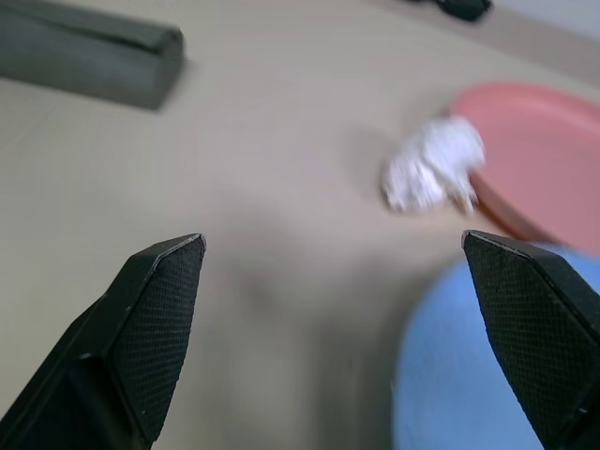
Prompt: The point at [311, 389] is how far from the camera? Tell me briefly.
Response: I'd say 14.6 cm.

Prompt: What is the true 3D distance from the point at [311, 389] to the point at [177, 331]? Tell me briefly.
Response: Approximately 8.4 cm.

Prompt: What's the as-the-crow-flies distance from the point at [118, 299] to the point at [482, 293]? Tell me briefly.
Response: Looks like 8.3 cm.

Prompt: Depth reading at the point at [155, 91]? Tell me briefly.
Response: 23.0 cm.

